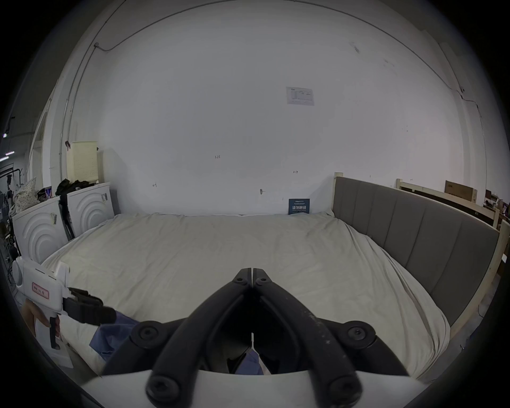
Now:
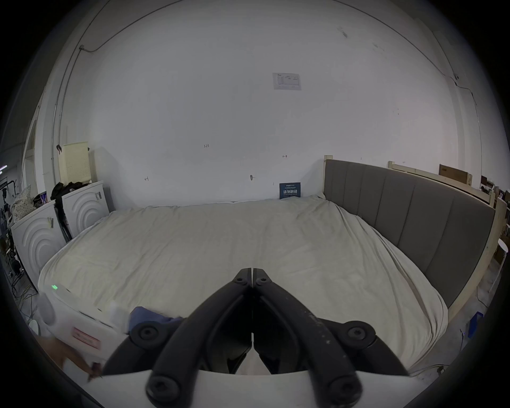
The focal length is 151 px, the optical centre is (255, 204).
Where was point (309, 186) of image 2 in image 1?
[317, 202]
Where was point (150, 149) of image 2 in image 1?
[160, 155]
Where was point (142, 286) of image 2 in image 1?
[147, 298]
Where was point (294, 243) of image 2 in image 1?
[305, 263]
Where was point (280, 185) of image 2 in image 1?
[290, 200]
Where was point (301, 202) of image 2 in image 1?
[310, 219]
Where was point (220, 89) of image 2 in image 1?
[234, 100]
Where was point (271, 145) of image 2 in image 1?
[283, 160]
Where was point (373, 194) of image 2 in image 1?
[383, 214]
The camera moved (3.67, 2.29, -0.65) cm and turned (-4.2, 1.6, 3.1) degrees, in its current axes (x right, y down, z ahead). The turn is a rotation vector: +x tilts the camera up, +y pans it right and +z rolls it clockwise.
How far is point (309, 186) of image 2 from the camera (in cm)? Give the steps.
Match in image 1: (317, 202)
Lens distortion: small
With the camera's turn undone = (317, 202) rotated by (4.2, -1.6, -3.1) degrees = (312, 188)
Disparity in x = 312 - 309 = 3 px, too small to triangulate
Depth by eye ≈ 122.4 cm
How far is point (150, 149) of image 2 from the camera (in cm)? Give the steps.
Match in image 1: (160, 155)
Lens distortion: too large to triangulate
Depth by eye ≈ 107.5 cm
